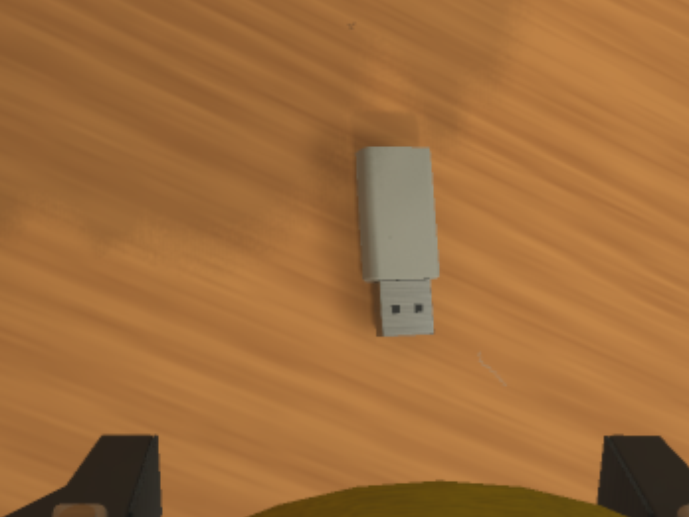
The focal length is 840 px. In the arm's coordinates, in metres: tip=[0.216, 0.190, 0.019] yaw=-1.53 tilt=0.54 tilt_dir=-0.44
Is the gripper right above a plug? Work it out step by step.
Plug: pixel (398, 236)
Going straight down, the gripper lands at: (299, 439)
Gap right in the picture ≈ 0.020 m
Gap up in the picture ≈ 0.042 m
Picture right, in the arm's axes = (cos(yaw), sin(yaw)) = (cos(-1.53), sin(-1.53)) = (0.041, -0.999)
Picture up, in the arm's axes = (-sin(yaw), cos(yaw)) = (0.999, 0.041)
Move = gap right × picture right + gap up × picture up = 0.020 × (0.041, -0.999) + 0.042 × (0.999, 0.041) = (0.043, -0.018) m
Goal = tip + move = (0.216, 0.190) + (0.043, -0.018) = (0.259, 0.172) m
Distance to move = √(0.043² + (-0.018)²) = 0.047 m
Lined up (within 0.02 m)? 0.047 ≥ 0.02, so no
